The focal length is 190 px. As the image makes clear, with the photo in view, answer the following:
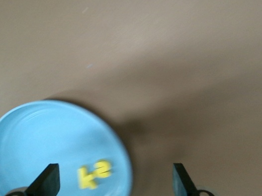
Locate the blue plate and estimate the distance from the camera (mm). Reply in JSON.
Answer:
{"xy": [43, 142], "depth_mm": 264}

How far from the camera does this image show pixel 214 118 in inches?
9.40

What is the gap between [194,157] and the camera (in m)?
0.253

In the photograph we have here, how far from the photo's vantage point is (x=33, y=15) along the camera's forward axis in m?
0.230

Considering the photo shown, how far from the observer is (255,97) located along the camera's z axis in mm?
228

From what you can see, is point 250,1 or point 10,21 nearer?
point 250,1

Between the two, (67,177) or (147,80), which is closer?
(147,80)

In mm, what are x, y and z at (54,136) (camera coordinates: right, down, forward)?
(-104, 52, 260)

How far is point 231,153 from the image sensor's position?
0.812ft

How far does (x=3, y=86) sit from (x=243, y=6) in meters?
0.310

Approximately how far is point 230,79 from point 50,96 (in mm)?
226

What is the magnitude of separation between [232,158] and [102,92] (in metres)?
0.188

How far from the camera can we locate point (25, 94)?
25.5 cm

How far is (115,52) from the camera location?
0.231m

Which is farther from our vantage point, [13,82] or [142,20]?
[13,82]

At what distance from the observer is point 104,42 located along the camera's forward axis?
230 mm

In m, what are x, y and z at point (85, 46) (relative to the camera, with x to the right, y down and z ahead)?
(-0.055, -0.064, 0.233)

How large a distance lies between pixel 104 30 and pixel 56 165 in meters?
0.157
